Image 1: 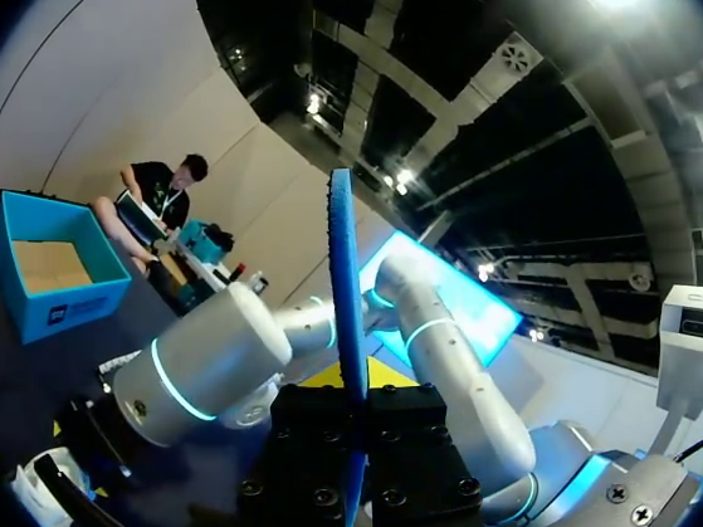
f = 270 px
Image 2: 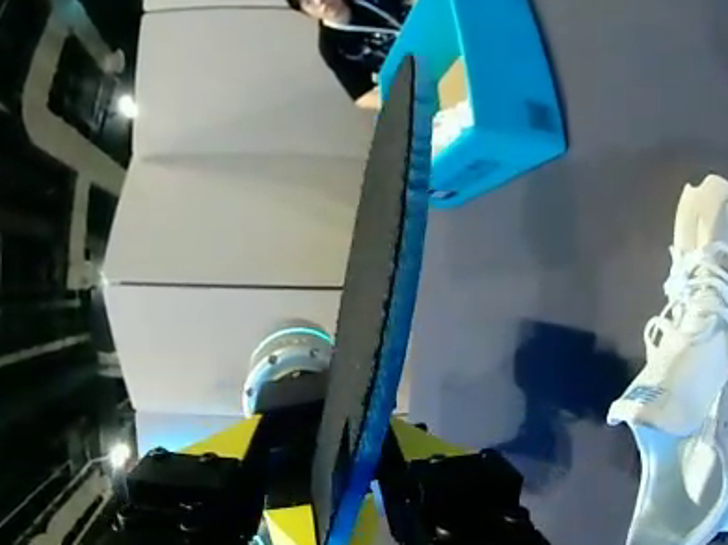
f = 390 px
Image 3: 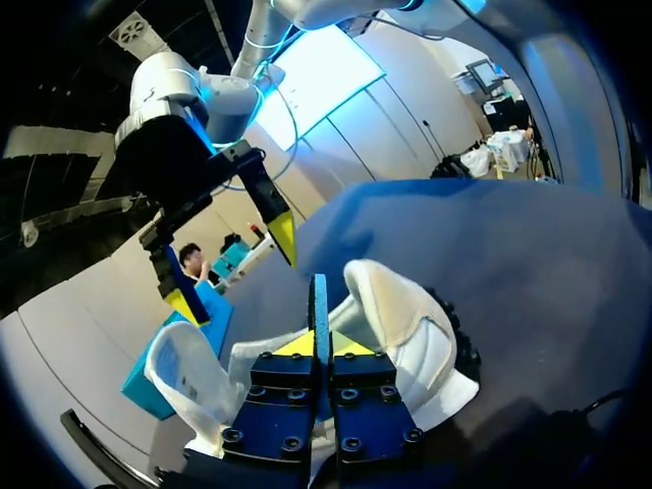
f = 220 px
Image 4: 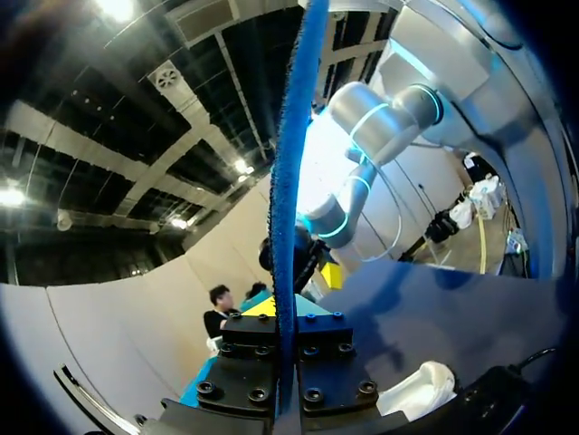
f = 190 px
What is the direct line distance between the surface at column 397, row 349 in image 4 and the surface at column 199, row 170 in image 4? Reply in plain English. Somewhere around 5.71 m.
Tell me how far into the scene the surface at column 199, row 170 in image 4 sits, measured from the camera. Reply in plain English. It's 4.97 m away.
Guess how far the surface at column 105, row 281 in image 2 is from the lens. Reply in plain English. That's 1.46 m.
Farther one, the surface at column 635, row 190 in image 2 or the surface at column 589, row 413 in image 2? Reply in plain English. It would be the surface at column 589, row 413 in image 2.
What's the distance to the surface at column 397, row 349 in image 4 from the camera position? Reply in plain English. 0.33 m or so.
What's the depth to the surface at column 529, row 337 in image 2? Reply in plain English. It's 0.51 m away.
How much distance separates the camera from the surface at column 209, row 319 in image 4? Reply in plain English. Close to 1.62 m.
